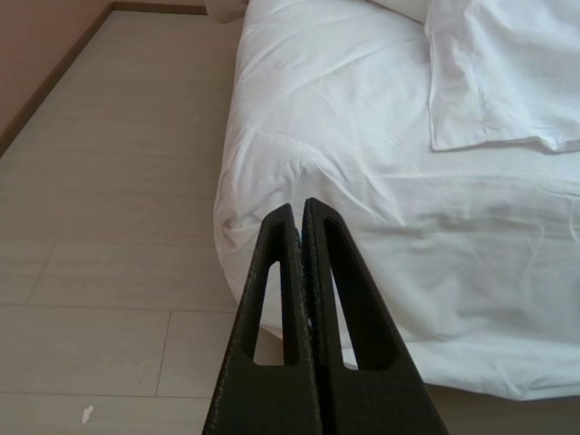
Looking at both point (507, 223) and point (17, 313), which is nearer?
point (507, 223)

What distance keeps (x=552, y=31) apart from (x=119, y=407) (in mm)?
794

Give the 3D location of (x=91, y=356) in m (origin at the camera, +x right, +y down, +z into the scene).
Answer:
(-0.366, 0.256, 0.858)

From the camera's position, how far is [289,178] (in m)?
0.452

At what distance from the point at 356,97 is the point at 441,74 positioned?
0.302ft

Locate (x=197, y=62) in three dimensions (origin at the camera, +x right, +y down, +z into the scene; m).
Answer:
(-0.378, -0.629, 1.983)

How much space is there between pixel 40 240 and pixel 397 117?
0.918m

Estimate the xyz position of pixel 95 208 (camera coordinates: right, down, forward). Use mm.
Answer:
(-490, -24, 1194)

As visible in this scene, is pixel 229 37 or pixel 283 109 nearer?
pixel 283 109

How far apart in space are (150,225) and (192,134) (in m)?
0.458

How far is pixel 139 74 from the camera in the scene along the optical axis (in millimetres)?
1862

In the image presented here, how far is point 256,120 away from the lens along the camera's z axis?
48.6 centimetres

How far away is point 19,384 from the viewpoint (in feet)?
2.626

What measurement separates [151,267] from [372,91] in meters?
0.711

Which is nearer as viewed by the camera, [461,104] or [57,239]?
[461,104]

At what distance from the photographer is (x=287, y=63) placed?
55.7 cm

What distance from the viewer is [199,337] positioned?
0.914m

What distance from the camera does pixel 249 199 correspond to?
0.465 m

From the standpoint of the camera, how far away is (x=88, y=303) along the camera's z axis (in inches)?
37.47

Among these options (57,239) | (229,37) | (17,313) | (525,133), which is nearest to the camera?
(525,133)

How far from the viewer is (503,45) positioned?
1.613 feet

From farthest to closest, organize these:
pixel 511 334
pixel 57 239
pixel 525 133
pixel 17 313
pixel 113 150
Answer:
1. pixel 113 150
2. pixel 57 239
3. pixel 17 313
4. pixel 511 334
5. pixel 525 133

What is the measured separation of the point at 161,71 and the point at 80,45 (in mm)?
395
